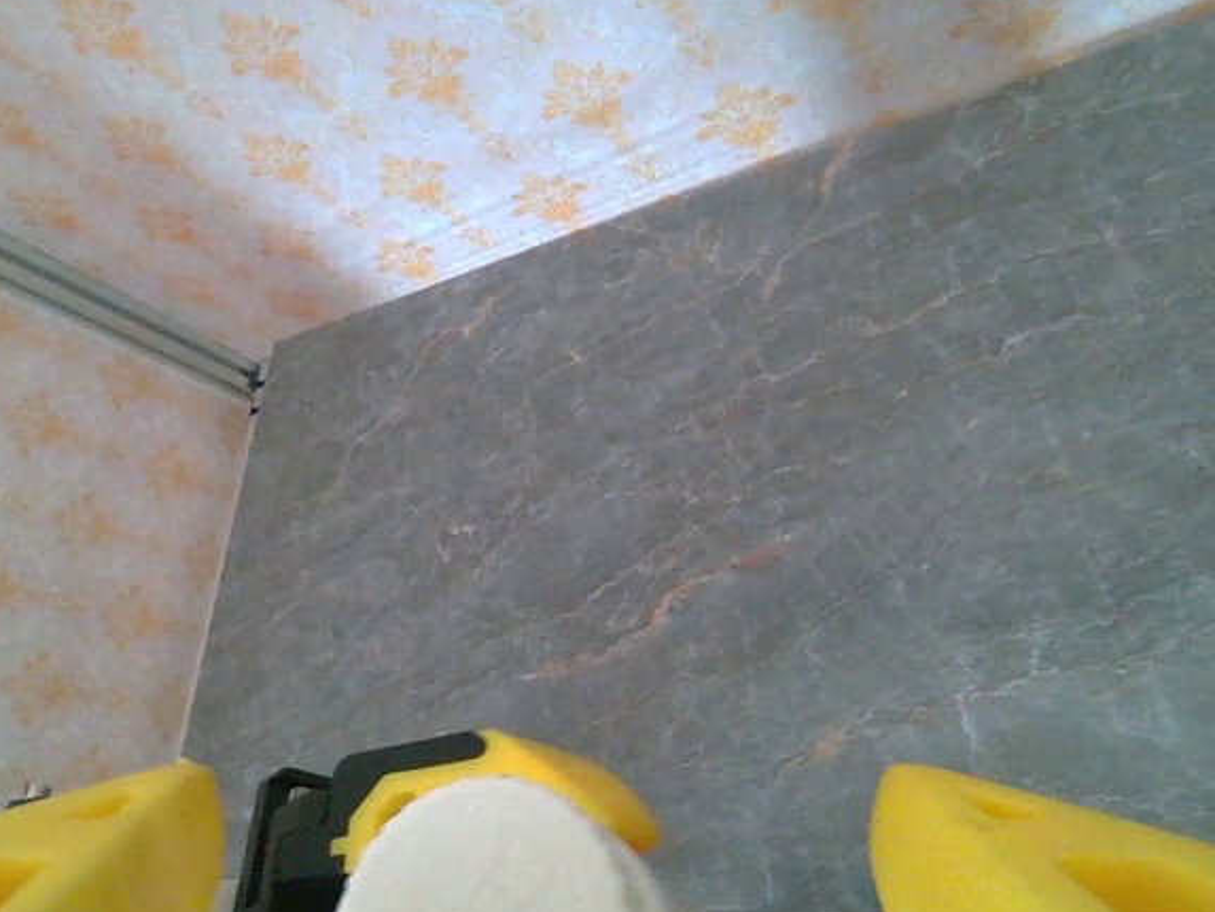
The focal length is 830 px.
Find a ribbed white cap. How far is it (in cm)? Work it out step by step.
Pixel: (490, 898)
Endpoints: (344, 893), (660, 893)
Size in the image = 660 - 344 = 316 px
Physical size ≈ 4.3 cm
Depth = focal length · physical size / size in the image = 830 · 4.3 / 316 = 11.3 cm
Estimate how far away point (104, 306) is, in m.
0.737
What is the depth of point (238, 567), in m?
0.725
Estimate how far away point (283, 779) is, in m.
0.207
